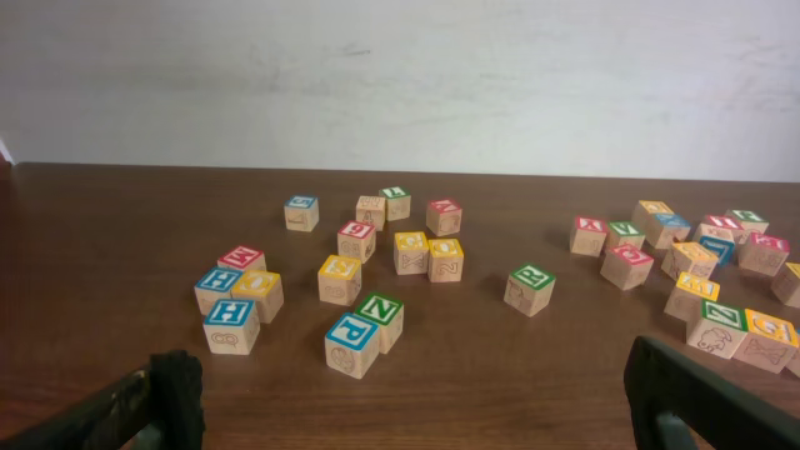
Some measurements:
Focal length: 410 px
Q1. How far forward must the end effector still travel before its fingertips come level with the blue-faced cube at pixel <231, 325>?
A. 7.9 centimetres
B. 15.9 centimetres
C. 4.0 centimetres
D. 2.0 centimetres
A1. B

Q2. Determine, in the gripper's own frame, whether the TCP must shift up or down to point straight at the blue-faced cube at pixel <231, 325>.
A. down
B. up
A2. A

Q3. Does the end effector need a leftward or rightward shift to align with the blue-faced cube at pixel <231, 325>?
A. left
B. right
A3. A

